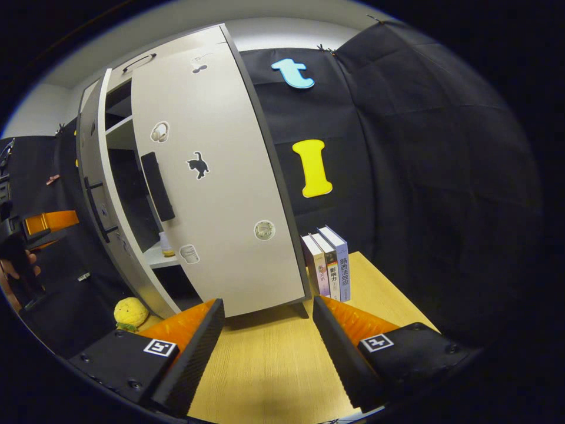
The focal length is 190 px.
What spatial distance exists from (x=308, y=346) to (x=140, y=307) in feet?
2.21

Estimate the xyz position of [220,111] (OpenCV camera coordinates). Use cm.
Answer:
(-11.4, -22.5, 30.5)

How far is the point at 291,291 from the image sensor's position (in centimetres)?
43.7

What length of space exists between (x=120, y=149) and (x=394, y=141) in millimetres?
1147

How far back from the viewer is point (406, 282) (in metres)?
0.80

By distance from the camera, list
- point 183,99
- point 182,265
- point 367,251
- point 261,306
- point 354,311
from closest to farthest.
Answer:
point 354,311, point 183,99, point 182,265, point 261,306, point 367,251

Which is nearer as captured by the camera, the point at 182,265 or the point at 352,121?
the point at 182,265

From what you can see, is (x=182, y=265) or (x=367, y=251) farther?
(x=367, y=251)

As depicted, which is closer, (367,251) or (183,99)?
(183,99)

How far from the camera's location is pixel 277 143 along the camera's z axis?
768 millimetres

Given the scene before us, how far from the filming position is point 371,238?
98.7cm

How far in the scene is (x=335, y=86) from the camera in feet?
2.54

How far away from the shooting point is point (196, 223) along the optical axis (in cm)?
35.0

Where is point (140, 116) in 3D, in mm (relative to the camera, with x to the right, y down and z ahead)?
(-298, -241, 266)

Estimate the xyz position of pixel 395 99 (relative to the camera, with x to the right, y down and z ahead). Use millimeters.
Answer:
(525, -568, 570)

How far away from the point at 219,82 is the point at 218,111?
85mm

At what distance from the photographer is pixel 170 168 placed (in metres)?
0.31

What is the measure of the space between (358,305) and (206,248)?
485 mm

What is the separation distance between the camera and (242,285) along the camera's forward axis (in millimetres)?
407

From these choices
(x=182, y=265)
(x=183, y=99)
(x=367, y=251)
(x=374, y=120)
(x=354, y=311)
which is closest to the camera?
(x=354, y=311)

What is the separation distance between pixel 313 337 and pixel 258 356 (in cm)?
16.5

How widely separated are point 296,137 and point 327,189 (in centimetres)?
30.8

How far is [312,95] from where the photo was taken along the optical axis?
0.77 meters
